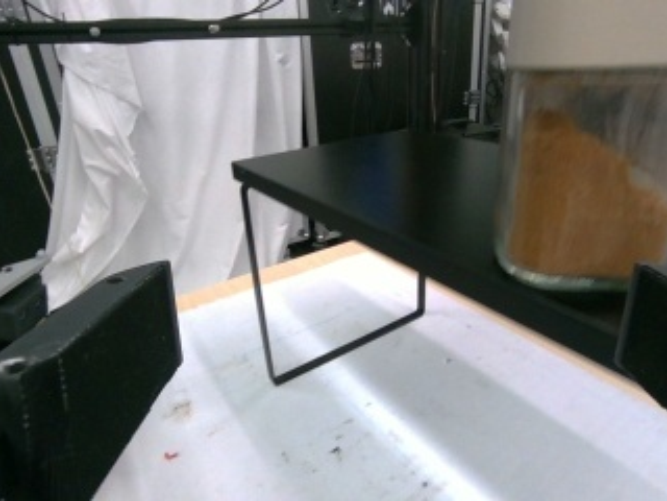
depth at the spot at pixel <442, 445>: 36.6 centimetres
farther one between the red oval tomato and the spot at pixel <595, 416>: no red oval tomato in this image
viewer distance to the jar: 13.6 centimetres
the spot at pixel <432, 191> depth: 27.7 centimetres
